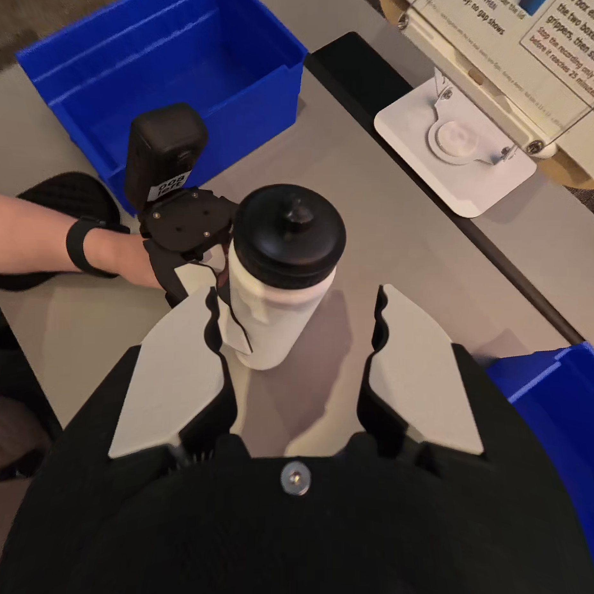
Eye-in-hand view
[request] the depth at the bottle at x=275, y=320?
[A] 17.6 centimetres [B] 26.2 centimetres
[reply] [A]
[request] Could you estimate how far the black lid at x=288, y=234 is from the camera?
[A] 13.3 centimetres [B] 4.7 centimetres [C] 2.8 centimetres [D] 7.9 centimetres
[reply] [A]
[request] Which is the far one, the spot at pixel x=241, y=301 or the printed sheet at x=524, y=42?
[A] the spot at pixel x=241, y=301 [B] the printed sheet at x=524, y=42
[reply] [B]
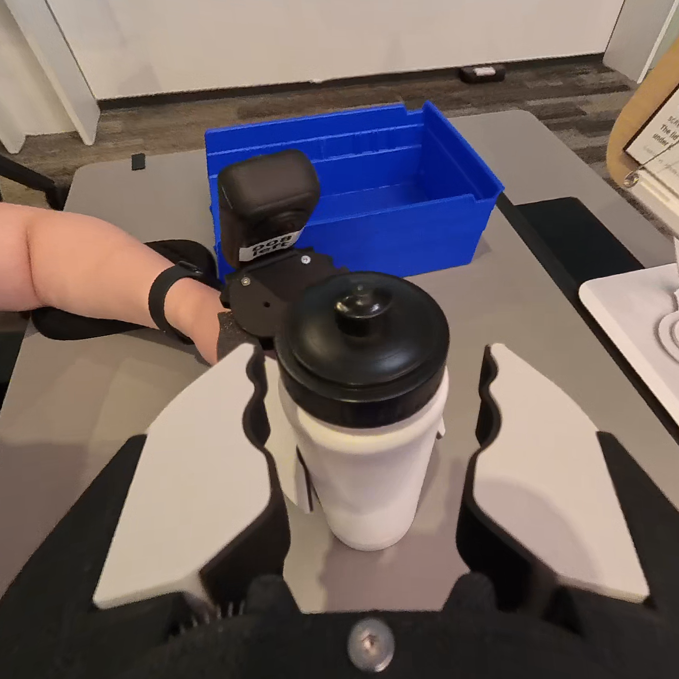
[request] the depth at the spot at pixel x=632, y=319?
[A] 23.7 centimetres [B] 40.1 centimetres
[reply] [B]
[request] Could you estimate how far the white bottle at x=365, y=472 is from the camera?
[A] 25.6 centimetres [B] 16.5 centimetres
[reply] [B]
[request] Which is the far one, the spot at pixel x=238, y=579 or the grey worktop at x=494, y=302?
[A] the grey worktop at x=494, y=302 [B] the spot at pixel x=238, y=579
[reply] [A]
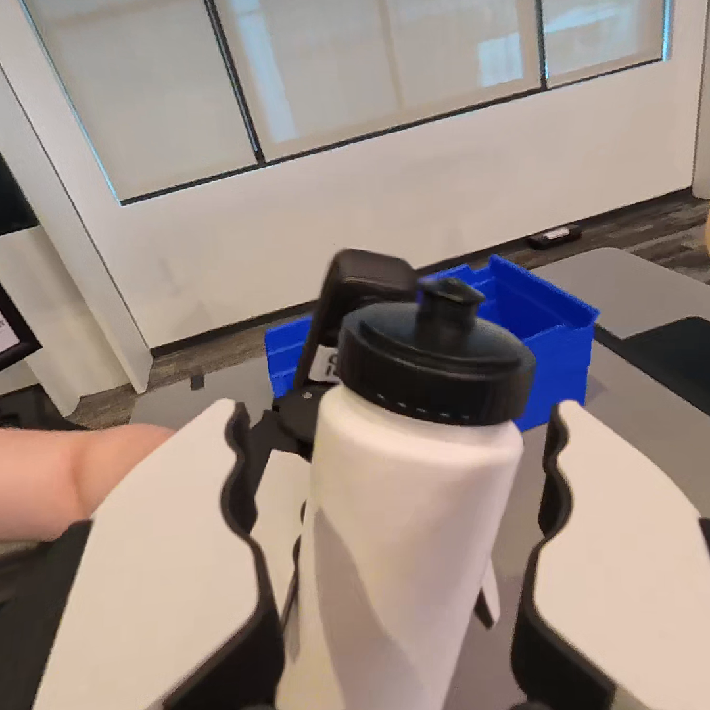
[request] the depth at the spot at pixel x=106, y=90?
[A] 77.9 centimetres [B] 497.1 centimetres [C] 268.1 centimetres [D] 144.5 centimetres
[reply] [C]
[request] Could you estimate how far the spot at pixel x=571, y=230 is from the camera?
[A] 151.2 centimetres [B] 306.3 centimetres [C] 620.3 centimetres
[reply] [B]
[request] Which is the far one, the spot at pixel x=706, y=400 or the spot at pixel x=553, y=243?
[A] the spot at pixel x=706, y=400 [B] the spot at pixel x=553, y=243
[reply] [B]
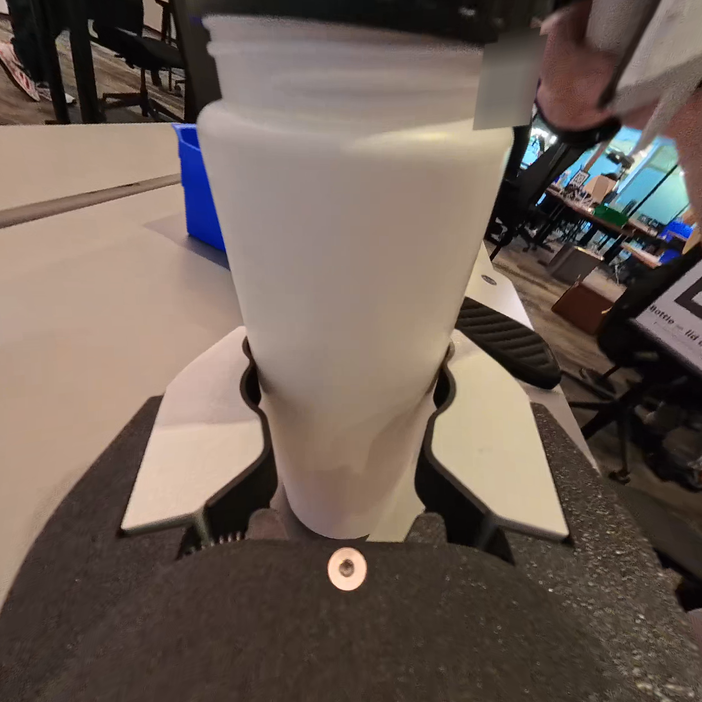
[request] the depth at the white bottle at x=353, y=256?
[A] 16.8 centimetres [B] 6.3 centimetres [C] 27.4 centimetres [D] 10.3 centimetres
[reply] [B]
[request] Could you estimate how far the grey table at x=77, y=297 is from the camera?
[A] 23.5 centimetres [B] 43.7 centimetres
[reply] [A]
[request] Which is the far one, the spot at pixel x=669, y=498 or the black chair armrest at x=503, y=338?
[A] the spot at pixel x=669, y=498 [B] the black chair armrest at x=503, y=338
[reply] [A]
